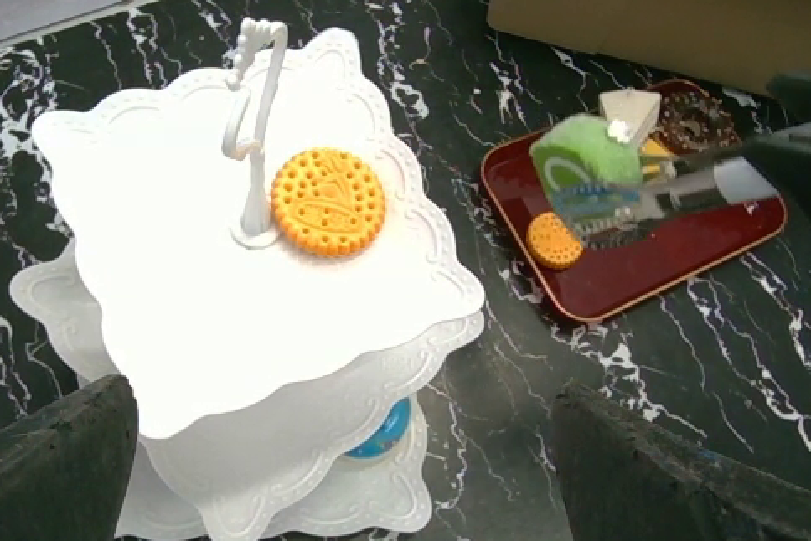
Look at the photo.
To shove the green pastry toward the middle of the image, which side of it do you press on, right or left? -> right
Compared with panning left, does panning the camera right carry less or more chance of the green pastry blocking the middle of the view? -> more
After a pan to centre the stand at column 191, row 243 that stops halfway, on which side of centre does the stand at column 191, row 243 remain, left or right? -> left
